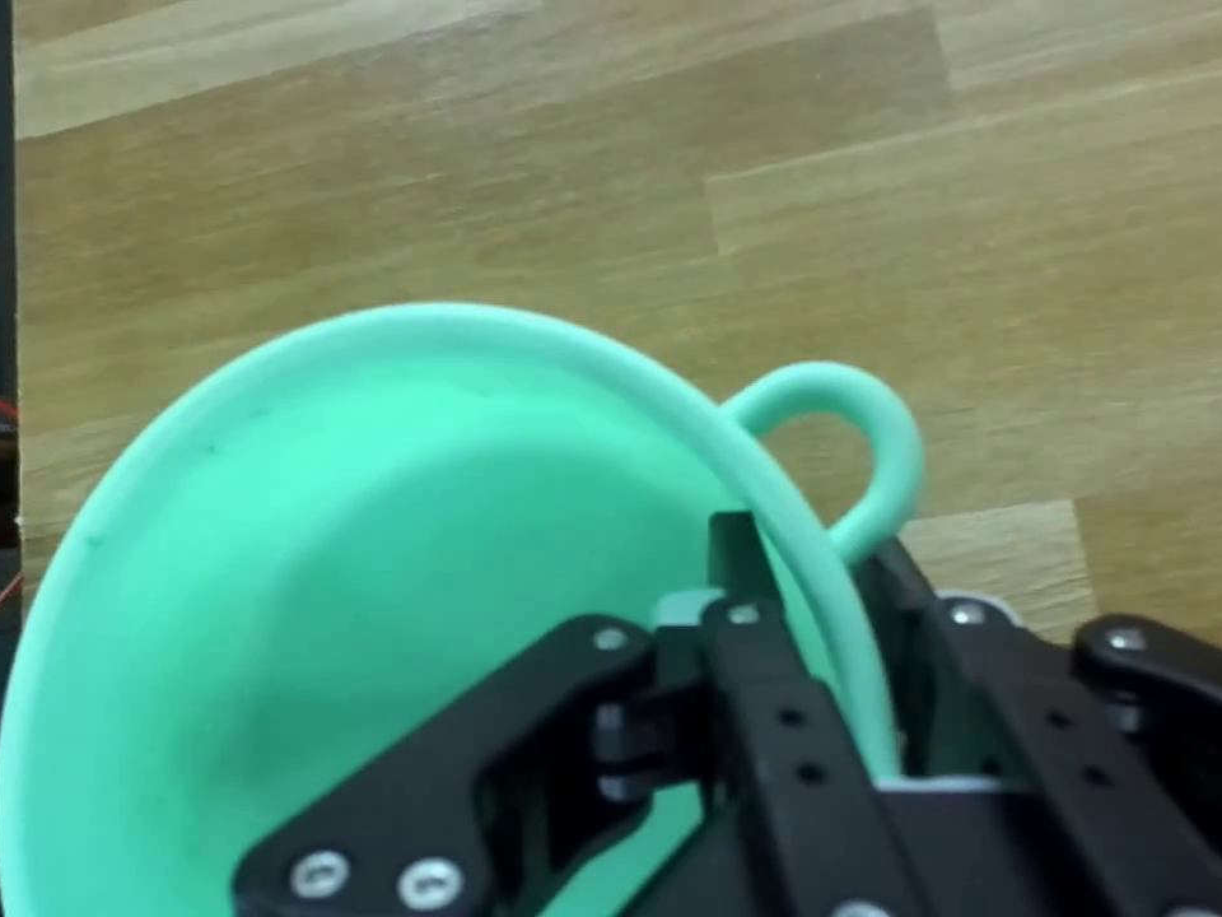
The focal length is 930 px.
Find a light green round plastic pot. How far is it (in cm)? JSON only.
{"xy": [435, 482], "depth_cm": 18.1}
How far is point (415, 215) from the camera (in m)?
0.220
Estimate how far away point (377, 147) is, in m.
0.225
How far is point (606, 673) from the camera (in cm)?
11.3
